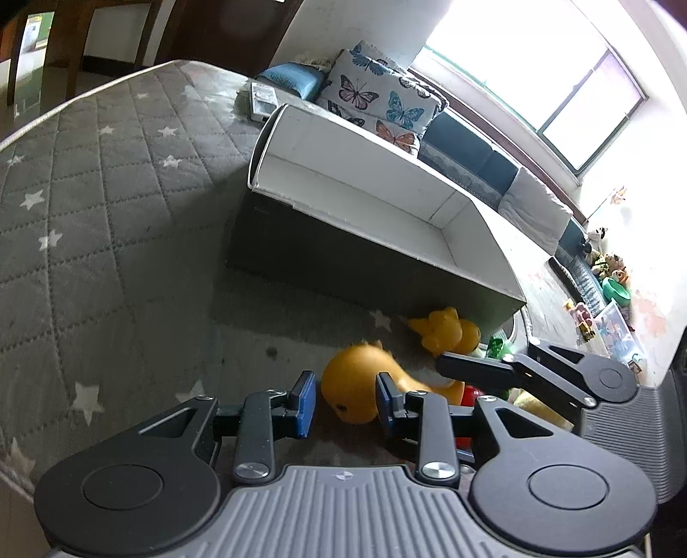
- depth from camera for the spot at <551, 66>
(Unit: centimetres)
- 168.2 cm
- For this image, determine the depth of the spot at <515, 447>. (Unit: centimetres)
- 6.3 cm
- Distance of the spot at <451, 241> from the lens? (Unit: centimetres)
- 39.0 cm
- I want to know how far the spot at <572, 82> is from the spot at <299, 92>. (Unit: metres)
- 2.500 m
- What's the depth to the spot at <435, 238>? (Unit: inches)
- 15.2 in
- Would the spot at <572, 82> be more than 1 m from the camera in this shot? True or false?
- true
